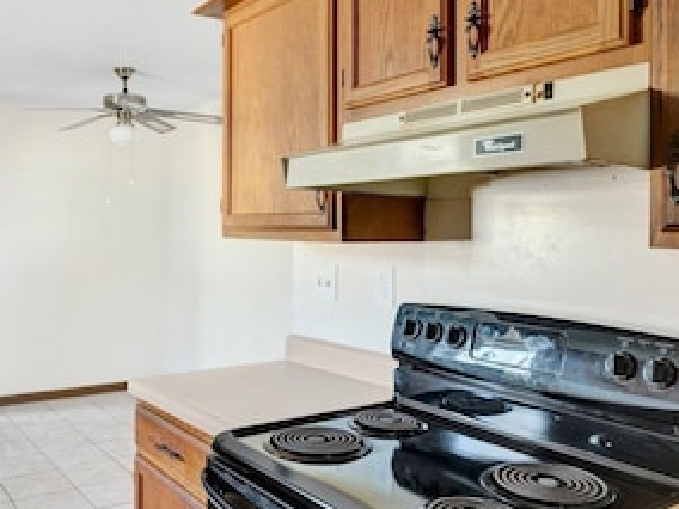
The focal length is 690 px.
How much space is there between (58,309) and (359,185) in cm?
432

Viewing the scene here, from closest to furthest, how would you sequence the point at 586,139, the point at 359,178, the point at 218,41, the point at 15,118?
the point at 586,139 → the point at 359,178 → the point at 218,41 → the point at 15,118

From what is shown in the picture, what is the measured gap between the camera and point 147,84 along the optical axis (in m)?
4.50

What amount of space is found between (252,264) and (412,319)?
3014 mm

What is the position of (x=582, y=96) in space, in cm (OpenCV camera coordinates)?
(40, -27, 123)

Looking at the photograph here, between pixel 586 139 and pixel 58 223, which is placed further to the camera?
pixel 58 223

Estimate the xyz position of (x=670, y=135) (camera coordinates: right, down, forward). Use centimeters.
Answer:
(50, -18, 112)

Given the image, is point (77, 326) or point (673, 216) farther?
point (77, 326)

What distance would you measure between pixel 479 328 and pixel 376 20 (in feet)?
2.49

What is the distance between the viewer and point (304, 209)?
1864 millimetres

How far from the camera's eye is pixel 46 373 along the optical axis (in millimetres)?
5171

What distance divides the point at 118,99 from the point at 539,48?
3.13 m

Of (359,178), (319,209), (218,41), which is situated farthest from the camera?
(218,41)

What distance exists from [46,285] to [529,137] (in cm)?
479

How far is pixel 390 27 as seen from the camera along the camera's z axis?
161cm

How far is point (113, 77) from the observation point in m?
4.30

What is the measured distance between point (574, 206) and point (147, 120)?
336 cm

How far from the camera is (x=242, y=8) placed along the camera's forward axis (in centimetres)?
213

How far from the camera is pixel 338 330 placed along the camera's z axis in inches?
86.1

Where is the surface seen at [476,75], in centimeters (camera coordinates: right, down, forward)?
(27, -36, 142)

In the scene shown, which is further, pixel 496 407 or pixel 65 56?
pixel 65 56

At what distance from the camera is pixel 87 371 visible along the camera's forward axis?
5383mm

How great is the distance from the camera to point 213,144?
5086 millimetres
